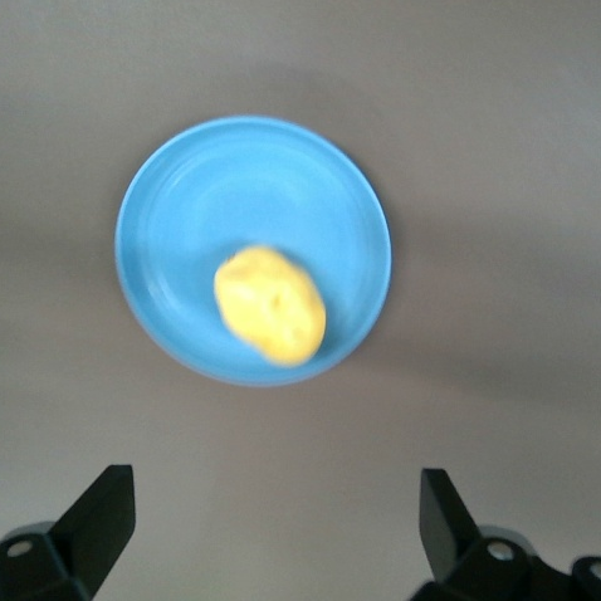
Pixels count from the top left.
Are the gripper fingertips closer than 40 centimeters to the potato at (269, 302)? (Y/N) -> Y
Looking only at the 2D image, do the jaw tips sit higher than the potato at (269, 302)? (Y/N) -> N
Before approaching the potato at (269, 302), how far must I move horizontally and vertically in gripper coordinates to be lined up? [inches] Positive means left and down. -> (+0.7, -1.5)
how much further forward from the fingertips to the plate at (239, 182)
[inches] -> 7.9
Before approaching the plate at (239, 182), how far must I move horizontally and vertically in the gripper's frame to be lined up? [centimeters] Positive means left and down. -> (+4.1, -12.2)
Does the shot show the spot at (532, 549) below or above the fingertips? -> below
